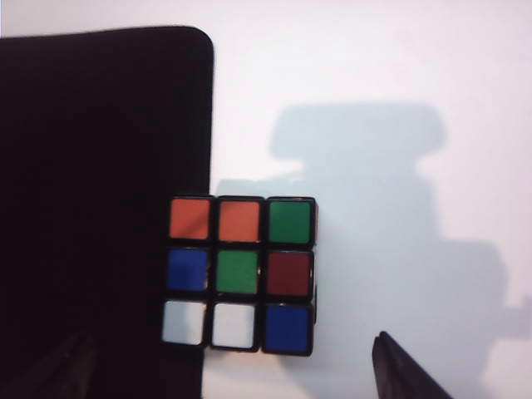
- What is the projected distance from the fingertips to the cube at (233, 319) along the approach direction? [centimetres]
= 3.4
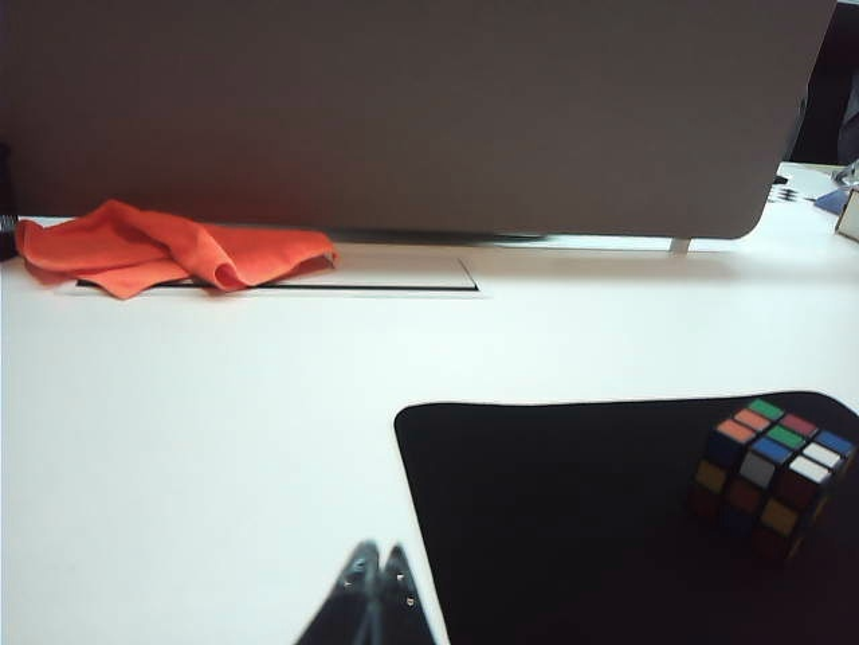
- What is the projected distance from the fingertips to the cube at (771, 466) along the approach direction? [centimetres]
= 17.8
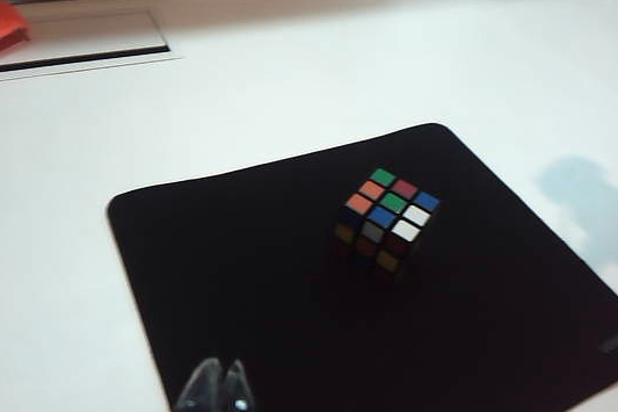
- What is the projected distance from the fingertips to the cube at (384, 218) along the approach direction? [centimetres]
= 26.0
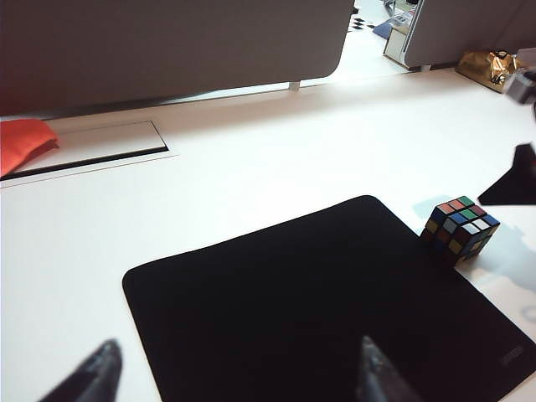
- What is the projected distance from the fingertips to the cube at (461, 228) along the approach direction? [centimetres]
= 32.3
